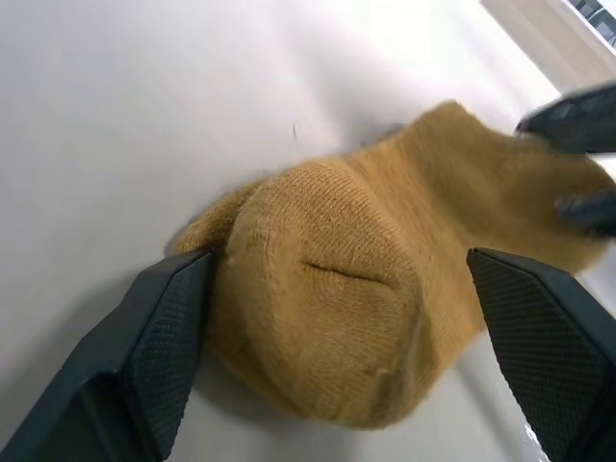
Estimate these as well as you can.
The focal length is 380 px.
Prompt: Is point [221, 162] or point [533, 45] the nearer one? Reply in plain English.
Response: Weighing point [221, 162] against point [533, 45] for camera distance, the nearer is point [221, 162].

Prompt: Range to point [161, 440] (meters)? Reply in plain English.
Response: Point [161, 440] appears at a camera distance of 0.066m.

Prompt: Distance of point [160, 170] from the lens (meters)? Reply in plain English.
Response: Point [160, 170] has a depth from the camera of 0.116m.

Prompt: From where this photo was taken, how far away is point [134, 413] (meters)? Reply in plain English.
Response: The depth of point [134, 413] is 0.060m.

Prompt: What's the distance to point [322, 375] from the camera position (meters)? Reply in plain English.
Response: Point [322, 375] has a depth from the camera of 0.079m.

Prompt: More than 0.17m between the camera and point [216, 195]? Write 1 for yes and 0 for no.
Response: 0

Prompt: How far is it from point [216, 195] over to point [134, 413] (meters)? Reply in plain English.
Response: The real-world distance between point [216, 195] and point [134, 413] is approximately 0.071m.

